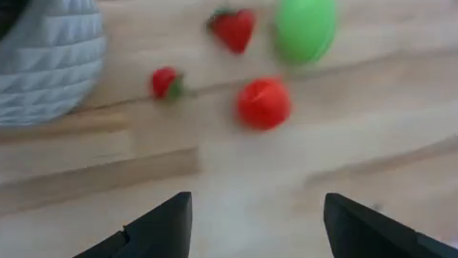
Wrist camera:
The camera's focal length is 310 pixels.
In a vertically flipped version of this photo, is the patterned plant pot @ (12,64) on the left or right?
Left.
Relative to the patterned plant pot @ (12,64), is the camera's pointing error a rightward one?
Yes.
